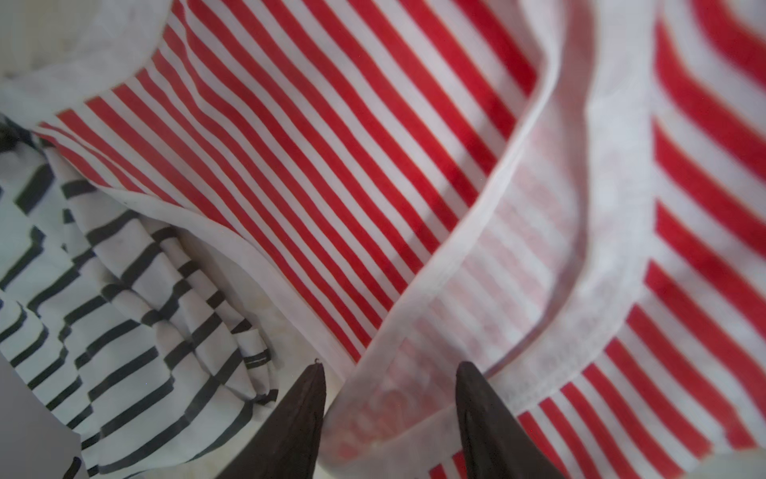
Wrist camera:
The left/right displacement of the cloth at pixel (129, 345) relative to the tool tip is 125 millimeters left.
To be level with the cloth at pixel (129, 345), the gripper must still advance 35 millimeters.
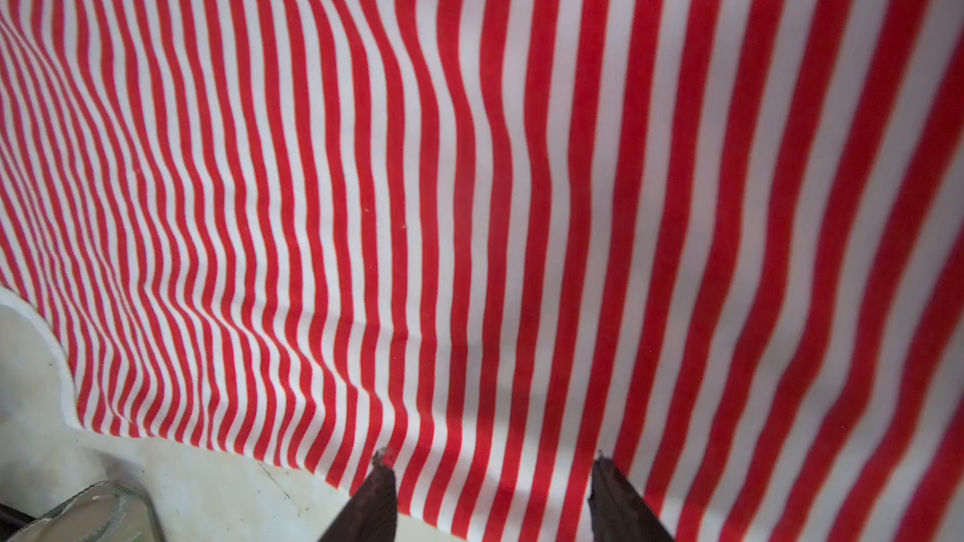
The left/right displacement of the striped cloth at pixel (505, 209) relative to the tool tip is 4 millimeters right.
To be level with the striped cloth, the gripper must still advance 27 millimeters.
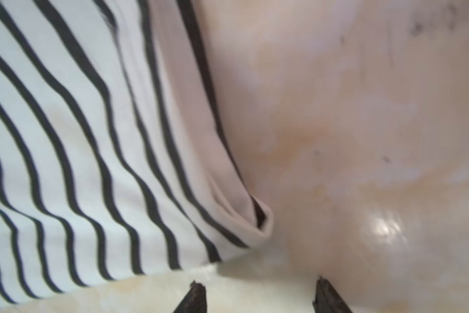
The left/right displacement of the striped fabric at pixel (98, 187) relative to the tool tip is 76 millimeters left.
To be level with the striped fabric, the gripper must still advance 29 millimeters.
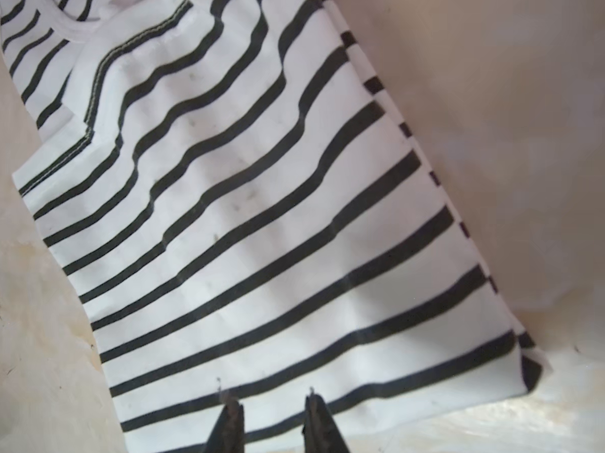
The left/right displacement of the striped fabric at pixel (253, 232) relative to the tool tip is 7 millimeters left.
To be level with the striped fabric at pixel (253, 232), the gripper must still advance 65 millimeters.
